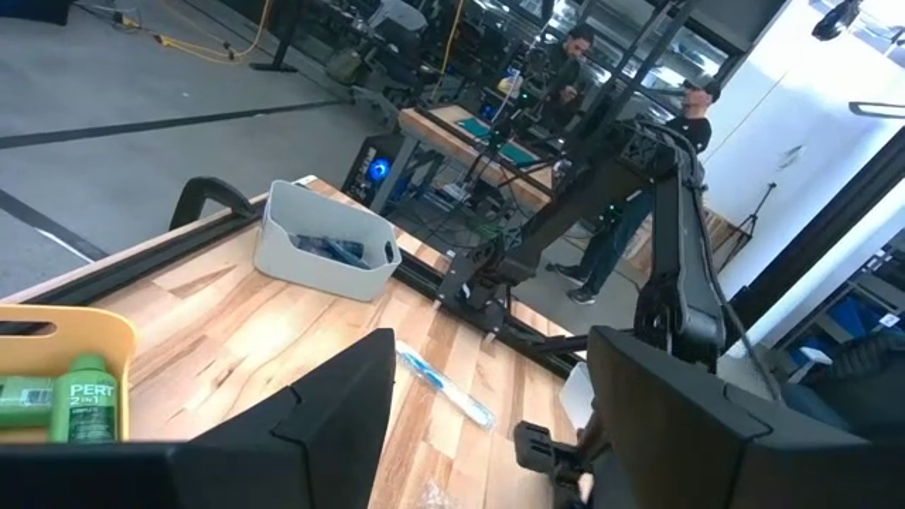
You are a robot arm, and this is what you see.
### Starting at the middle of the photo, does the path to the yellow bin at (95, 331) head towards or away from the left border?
Towards

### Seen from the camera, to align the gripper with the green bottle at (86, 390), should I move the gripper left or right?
Left

